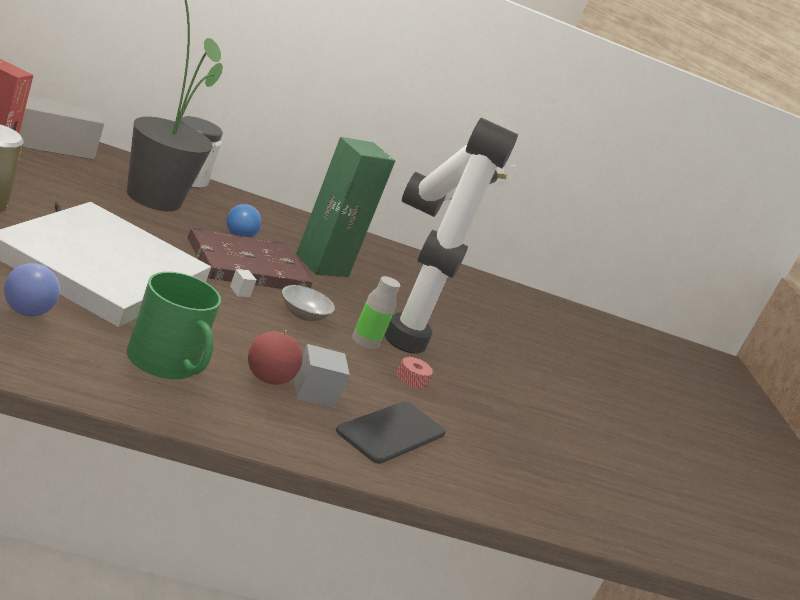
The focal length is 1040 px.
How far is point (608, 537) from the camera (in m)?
1.325
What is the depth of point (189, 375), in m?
1.283
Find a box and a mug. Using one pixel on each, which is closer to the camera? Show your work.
Box: at (249, 256), depth ≈ 161.4 cm
Mug: at (174, 328), depth ≈ 123.2 cm
Comparison: 123.2 < 161.4
Answer: mug
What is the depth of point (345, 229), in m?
1.679
